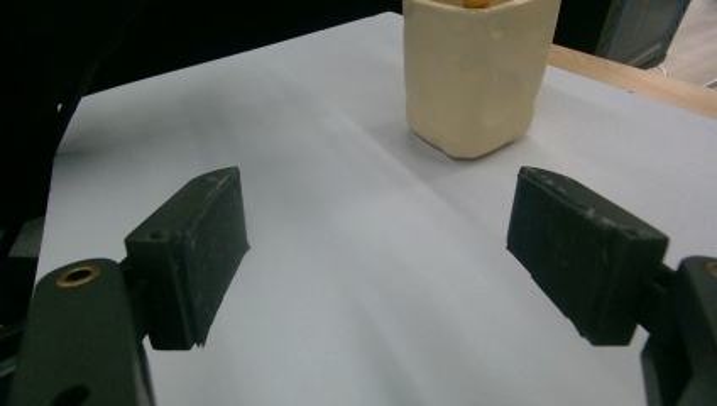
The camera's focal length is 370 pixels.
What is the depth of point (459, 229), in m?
0.235
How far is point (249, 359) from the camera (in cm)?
18.5
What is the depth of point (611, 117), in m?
0.312
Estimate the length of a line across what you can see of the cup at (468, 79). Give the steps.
Real span ≈ 9.7 cm
Opposite edges: (405, 79), (541, 79)
Apparent span = 541 − 405 = 136 px
